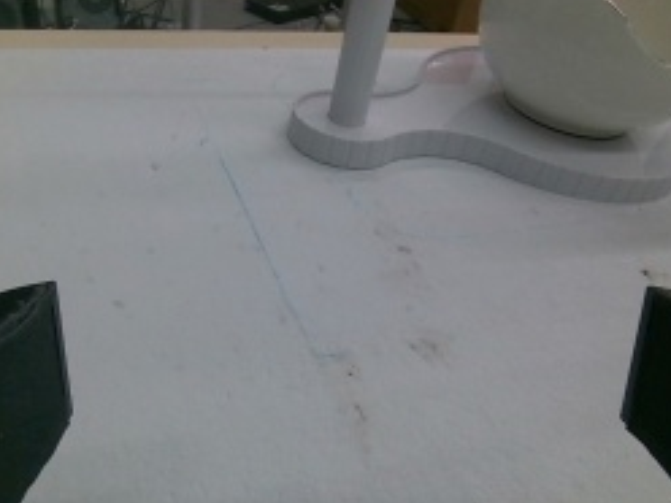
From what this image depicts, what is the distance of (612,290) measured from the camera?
0.265 meters

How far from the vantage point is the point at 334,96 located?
0.996 ft

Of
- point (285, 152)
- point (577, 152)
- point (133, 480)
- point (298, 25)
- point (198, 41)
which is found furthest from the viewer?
point (298, 25)

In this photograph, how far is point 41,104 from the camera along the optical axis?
299 mm

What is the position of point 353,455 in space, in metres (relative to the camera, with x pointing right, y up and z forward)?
(0.005, -0.062, 0.178)

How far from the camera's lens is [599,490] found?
18.6cm

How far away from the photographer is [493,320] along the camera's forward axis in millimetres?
237

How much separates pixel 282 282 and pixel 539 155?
0.548 ft

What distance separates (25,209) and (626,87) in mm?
284

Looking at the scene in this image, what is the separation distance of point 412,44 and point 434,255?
299 millimetres

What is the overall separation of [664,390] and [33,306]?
86 millimetres

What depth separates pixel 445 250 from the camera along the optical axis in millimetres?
265

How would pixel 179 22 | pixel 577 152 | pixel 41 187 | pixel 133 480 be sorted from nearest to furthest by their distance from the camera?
pixel 133 480 < pixel 41 187 < pixel 577 152 < pixel 179 22

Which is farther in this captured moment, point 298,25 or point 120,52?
point 298,25

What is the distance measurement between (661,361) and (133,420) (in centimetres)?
14.3

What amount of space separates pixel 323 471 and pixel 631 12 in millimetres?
346

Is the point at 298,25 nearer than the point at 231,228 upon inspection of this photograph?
No

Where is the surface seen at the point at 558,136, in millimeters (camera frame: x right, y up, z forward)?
(123, 64, 341)

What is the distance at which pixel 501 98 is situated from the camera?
365 mm

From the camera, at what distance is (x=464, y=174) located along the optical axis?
319 mm

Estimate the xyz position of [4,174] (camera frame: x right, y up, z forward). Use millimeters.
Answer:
(-147, 34, 249)

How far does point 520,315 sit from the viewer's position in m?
0.241
